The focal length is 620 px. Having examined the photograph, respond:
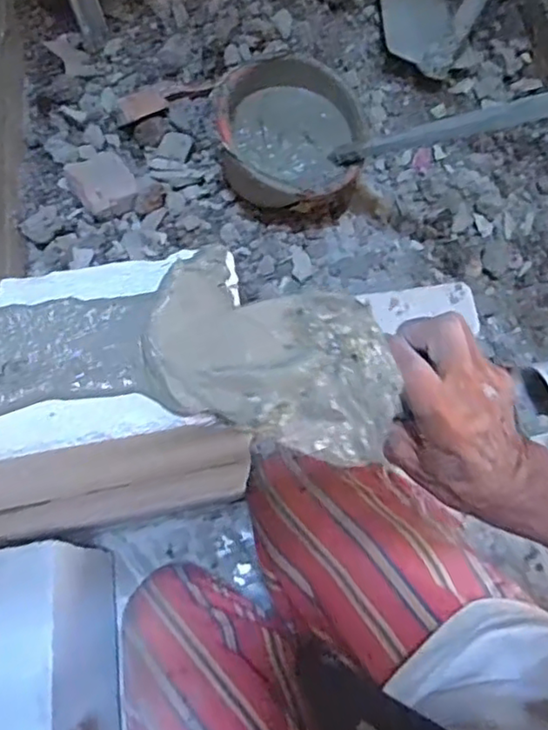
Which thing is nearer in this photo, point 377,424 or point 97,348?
point 97,348

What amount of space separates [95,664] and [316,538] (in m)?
0.283

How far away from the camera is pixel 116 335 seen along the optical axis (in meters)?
0.247

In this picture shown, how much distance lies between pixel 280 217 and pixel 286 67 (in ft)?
0.810

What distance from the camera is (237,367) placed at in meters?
0.259

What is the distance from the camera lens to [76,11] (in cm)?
113.1

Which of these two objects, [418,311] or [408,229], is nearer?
[418,311]

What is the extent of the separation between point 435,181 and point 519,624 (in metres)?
0.787

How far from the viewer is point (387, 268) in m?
1.059

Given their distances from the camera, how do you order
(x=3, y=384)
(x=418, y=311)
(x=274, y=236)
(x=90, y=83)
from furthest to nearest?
(x=90, y=83), (x=274, y=236), (x=418, y=311), (x=3, y=384)

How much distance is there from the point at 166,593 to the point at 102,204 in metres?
0.610

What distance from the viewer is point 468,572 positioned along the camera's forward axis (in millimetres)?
619

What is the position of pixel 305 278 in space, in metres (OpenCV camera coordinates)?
(0.051, -0.147, 1.018)

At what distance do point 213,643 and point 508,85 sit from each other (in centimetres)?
112.0

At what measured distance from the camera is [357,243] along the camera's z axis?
3.499ft

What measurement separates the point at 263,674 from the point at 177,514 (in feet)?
0.820

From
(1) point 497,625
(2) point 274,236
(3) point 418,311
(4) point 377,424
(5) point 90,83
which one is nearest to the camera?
(4) point 377,424

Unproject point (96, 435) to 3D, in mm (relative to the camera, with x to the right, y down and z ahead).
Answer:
(-70, 26, 246)

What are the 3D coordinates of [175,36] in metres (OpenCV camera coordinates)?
(-0.197, -0.659, 1.149)

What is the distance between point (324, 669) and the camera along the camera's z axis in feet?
1.959

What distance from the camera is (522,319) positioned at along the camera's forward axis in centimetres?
111.9

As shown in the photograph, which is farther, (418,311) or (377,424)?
(418,311)

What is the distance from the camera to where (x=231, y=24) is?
1.139 metres
